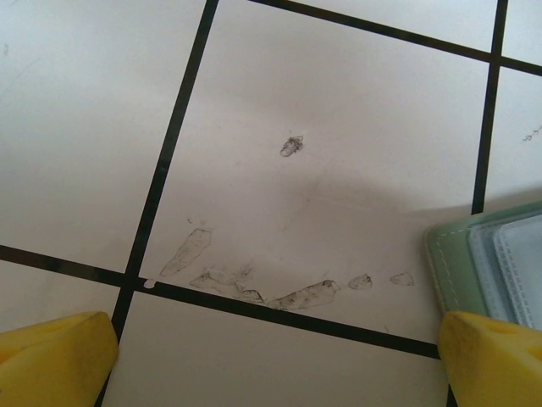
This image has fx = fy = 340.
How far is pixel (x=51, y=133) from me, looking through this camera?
101 millimeters
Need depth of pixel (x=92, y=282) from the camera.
95 millimeters
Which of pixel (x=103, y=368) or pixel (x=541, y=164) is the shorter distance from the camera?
pixel (x=103, y=368)
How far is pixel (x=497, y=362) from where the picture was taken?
71 millimeters
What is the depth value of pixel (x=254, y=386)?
94 millimeters
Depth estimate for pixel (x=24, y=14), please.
107 millimeters
